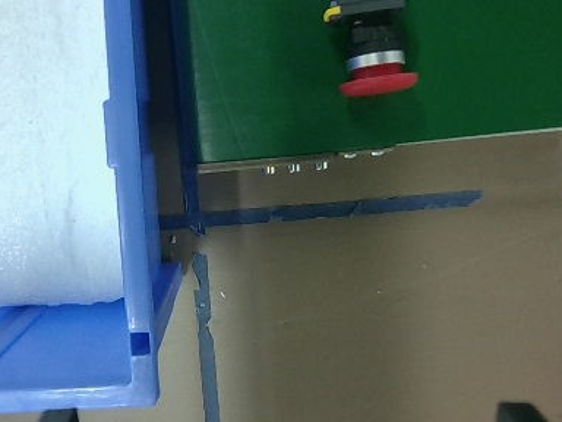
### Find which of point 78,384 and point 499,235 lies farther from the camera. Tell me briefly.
Point 499,235 is the farther one.

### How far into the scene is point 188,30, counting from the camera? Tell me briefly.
It's about 37.1 cm away.

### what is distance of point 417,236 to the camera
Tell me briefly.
45.4 cm or so.

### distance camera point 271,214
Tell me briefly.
That's 44.5 cm.

